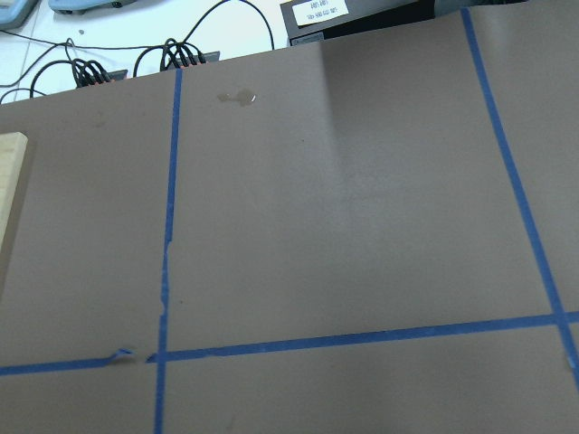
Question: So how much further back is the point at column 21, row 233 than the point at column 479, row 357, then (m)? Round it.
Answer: 0.15 m.

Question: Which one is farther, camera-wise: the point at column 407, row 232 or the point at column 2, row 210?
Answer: The point at column 2, row 210, I'd say.

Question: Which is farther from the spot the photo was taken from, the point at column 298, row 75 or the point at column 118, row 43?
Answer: It's the point at column 118, row 43.

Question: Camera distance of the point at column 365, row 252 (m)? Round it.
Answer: Looks like 0.45 m.

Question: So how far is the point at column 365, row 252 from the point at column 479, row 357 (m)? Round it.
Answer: 0.15 m

